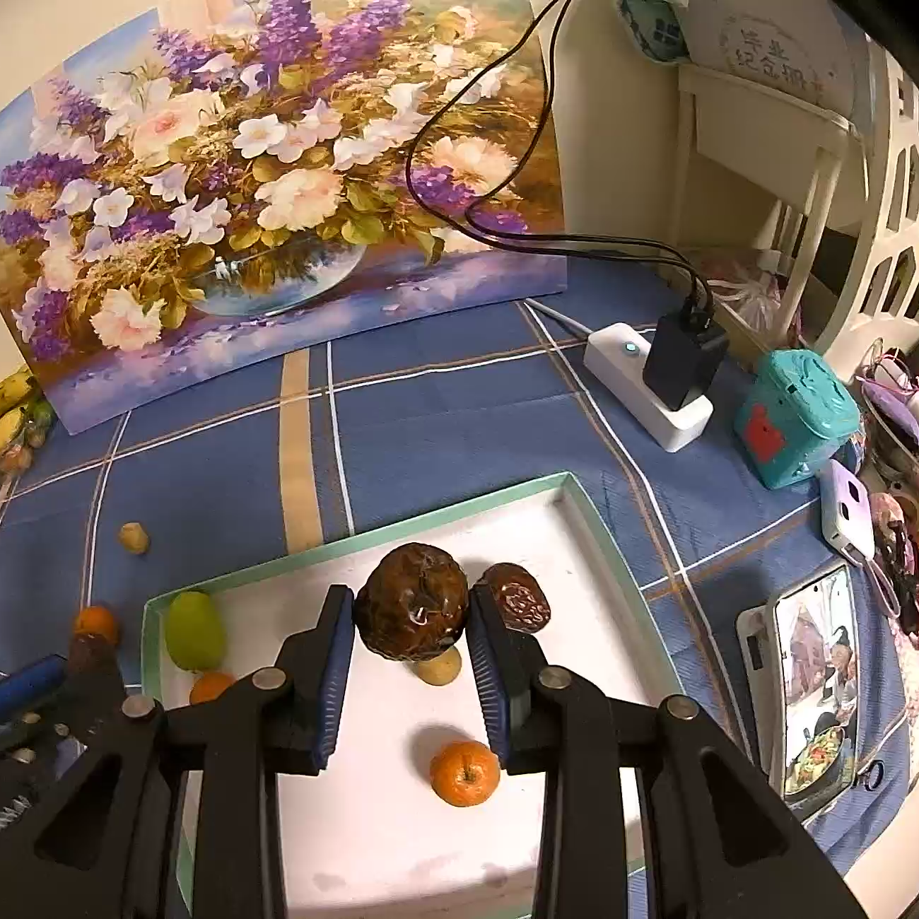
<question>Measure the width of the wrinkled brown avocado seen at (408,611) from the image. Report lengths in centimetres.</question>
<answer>2.7</answer>
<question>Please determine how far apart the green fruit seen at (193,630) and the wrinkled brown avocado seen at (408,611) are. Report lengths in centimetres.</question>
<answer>18.2</answer>
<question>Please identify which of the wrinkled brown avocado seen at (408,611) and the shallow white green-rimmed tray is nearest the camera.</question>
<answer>wrinkled brown avocado</answer>
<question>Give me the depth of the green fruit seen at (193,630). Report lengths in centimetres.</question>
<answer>22.2</answer>
